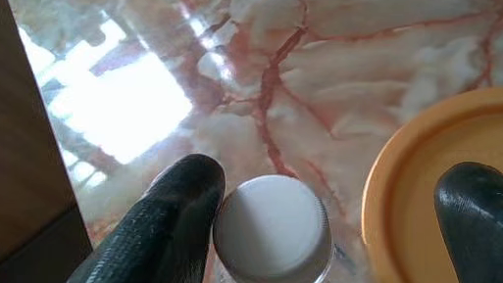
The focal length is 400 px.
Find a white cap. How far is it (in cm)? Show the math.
Position in the image: (272, 226)
Edge pixels: (228, 271), (319, 201)
Size in the image = √((319 - 228)² + (271 - 201)²) = 115 px
Actual size ≈ 2.8 cm
Distance = focal length × actual size / size in the image = 400 × 2.8 / 115 = 9.7 cm
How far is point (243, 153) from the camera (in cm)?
27.7
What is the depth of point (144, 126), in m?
0.32
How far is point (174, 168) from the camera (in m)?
0.10
